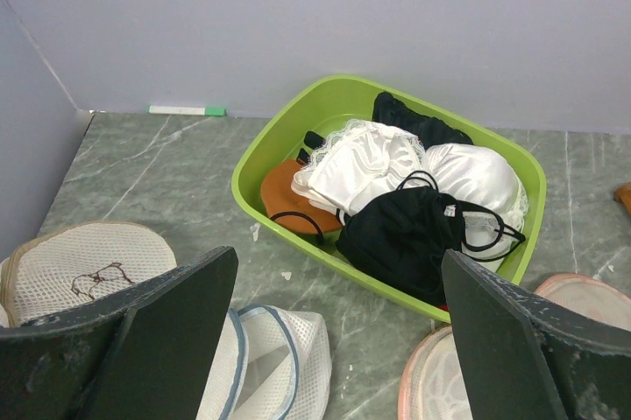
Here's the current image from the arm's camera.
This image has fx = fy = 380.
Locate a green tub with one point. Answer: [285, 130]
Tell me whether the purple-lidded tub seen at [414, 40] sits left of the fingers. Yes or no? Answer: No purple-lidded tub in view, so I can't say.
